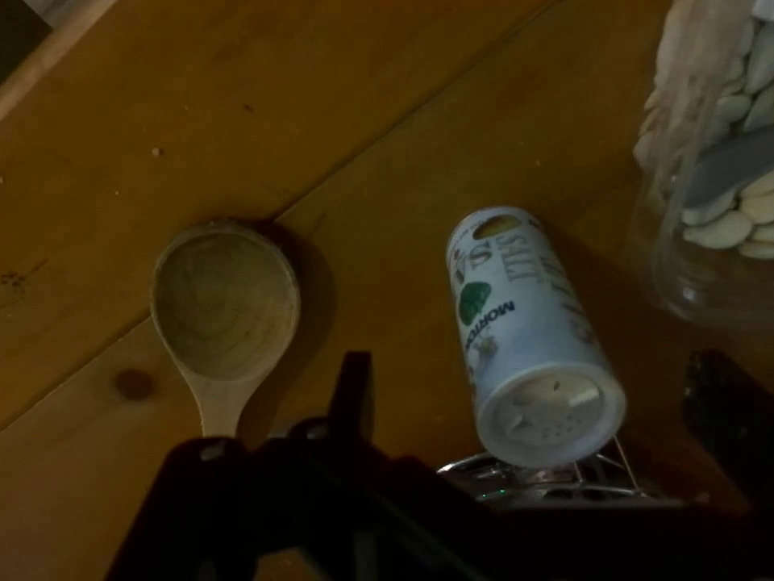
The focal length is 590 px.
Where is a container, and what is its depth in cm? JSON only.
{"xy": [549, 400], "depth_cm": 16.2}
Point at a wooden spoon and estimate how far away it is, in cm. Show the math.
Position in the image: (226, 293)
Edge pixels: (169, 351), (299, 293)
Size in pixels = sqrt((299 - 169)^2 + (351 - 293)^2) = 142 px
Actual size: about 5.9 cm
Depth = focal length * actual size / size in pixels = 590 * 5.9 / 142 = 24.5 cm
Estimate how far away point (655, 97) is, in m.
0.199
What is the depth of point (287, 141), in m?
0.208
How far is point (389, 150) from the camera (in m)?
0.212
